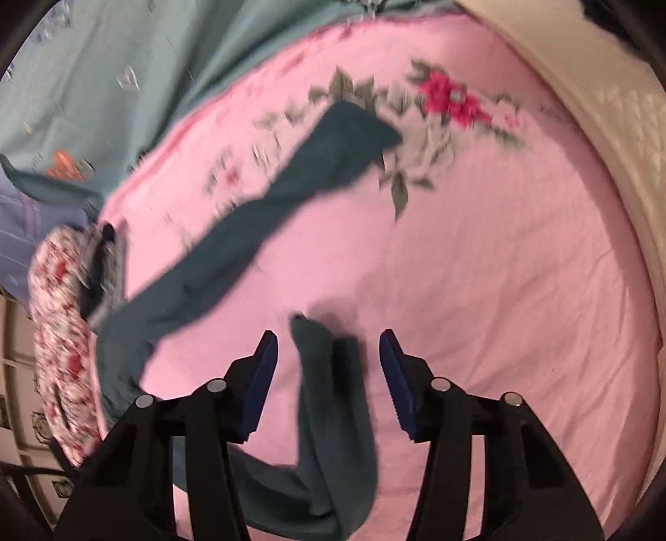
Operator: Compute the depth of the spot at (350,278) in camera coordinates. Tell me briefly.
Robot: The spot at (350,278) sits about 169 millimetres away.
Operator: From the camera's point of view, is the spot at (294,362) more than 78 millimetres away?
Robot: Yes.
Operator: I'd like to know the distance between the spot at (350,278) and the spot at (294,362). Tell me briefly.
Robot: Straight line: 71 millimetres.
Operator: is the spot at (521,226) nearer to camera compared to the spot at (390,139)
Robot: Yes.
